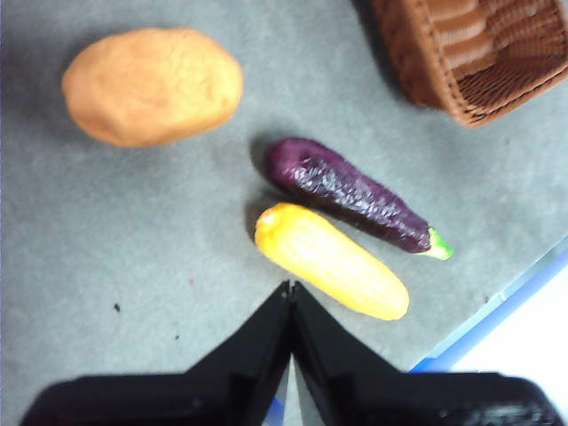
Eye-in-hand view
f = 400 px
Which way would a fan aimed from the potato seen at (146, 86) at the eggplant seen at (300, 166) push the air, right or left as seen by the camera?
right

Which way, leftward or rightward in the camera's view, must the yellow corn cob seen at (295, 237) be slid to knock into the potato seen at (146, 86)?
leftward

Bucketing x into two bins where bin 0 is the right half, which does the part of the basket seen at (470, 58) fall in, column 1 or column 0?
column 0

